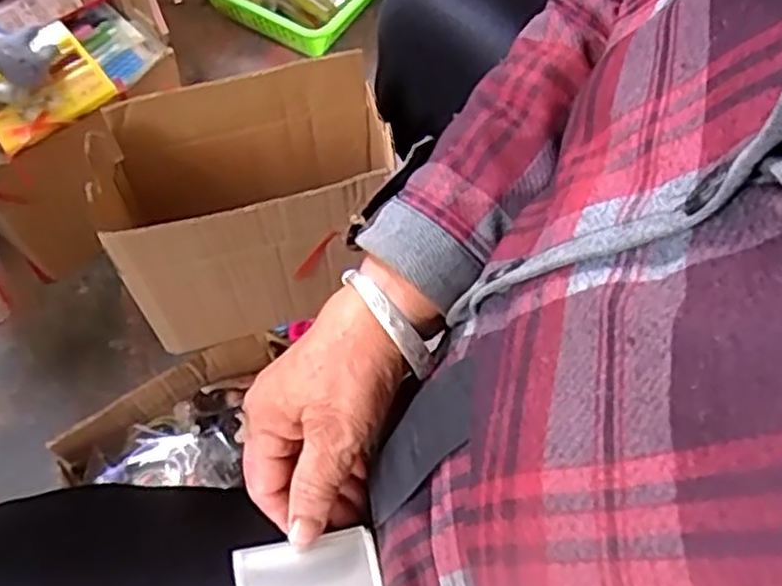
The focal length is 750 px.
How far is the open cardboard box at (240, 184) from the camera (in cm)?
57.6
